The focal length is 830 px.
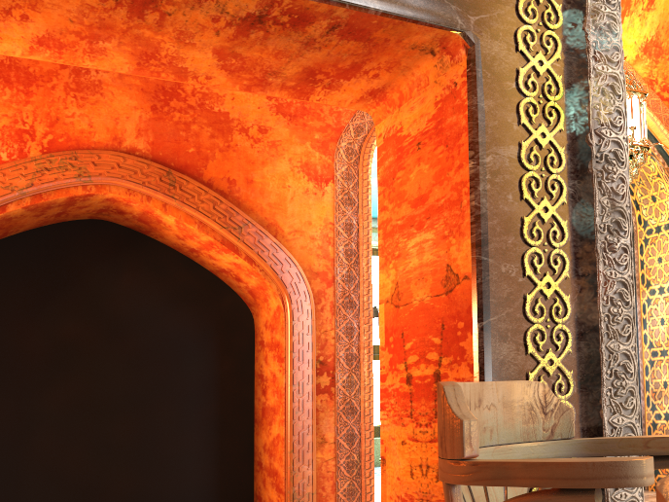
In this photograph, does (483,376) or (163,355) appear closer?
(483,376)

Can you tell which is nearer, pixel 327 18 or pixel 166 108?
pixel 327 18

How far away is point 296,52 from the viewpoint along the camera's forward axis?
396cm

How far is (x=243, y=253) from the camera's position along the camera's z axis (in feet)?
21.4

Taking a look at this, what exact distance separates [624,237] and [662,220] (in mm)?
5367

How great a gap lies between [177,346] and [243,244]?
113 centimetres

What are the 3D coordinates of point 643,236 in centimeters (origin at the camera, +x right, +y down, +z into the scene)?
(340, -18, 884)

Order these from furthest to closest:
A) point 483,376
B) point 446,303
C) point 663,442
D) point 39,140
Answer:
point 39,140 > point 446,303 > point 483,376 > point 663,442

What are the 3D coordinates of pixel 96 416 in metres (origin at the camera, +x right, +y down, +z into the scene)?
(-1.70, 1.25, 6.78)

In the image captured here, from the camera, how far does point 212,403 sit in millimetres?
7049

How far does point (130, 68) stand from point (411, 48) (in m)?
1.31

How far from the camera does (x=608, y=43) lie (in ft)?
12.5

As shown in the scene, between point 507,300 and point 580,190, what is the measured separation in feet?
2.19

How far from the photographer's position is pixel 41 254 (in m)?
6.87

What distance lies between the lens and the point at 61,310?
22.4 feet

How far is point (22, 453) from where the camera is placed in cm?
658

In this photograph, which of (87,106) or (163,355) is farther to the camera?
(163,355)

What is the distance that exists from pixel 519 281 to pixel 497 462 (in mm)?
2054

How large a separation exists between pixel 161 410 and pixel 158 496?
66cm

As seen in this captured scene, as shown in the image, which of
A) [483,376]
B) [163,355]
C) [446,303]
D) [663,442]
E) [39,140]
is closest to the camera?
[663,442]

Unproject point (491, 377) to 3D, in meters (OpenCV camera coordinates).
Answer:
(0.65, 0.53, 3.42)

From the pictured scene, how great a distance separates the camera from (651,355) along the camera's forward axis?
8573mm

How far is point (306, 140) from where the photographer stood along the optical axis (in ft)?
22.4
